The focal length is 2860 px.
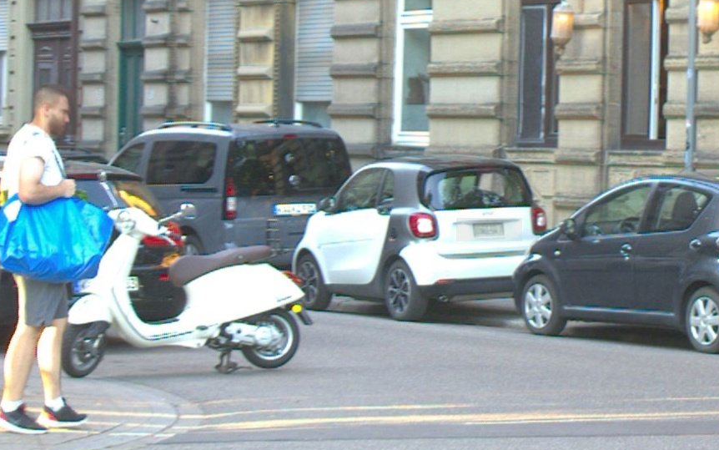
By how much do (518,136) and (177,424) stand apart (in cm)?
1633

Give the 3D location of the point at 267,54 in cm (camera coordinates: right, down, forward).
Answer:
(-122, -223, 3768)

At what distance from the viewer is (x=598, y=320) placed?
82.3 ft

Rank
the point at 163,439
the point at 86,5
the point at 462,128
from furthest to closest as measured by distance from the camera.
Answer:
1. the point at 86,5
2. the point at 462,128
3. the point at 163,439

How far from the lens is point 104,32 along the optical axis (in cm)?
4193

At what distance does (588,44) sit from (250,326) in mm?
11967

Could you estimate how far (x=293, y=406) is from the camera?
57.6ft

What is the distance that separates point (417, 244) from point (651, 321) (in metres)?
3.40

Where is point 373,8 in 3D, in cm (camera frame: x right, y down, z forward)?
(17, -264, 3525)

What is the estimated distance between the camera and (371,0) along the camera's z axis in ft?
116

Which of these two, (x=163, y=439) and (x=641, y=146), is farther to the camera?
(x=641, y=146)

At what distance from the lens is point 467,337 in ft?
78.9

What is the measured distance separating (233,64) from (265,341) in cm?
1976

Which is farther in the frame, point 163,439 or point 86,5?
point 86,5

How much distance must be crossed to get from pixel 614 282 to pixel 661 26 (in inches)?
257

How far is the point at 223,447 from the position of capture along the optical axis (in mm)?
15066

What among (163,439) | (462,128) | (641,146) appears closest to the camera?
(163,439)

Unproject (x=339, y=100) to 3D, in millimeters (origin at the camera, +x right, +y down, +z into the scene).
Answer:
(-246, -1573, 36413)

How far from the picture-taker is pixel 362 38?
1396 inches

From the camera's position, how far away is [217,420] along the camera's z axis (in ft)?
55.4

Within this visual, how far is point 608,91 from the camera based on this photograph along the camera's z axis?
101 ft

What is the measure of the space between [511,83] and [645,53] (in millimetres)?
2367
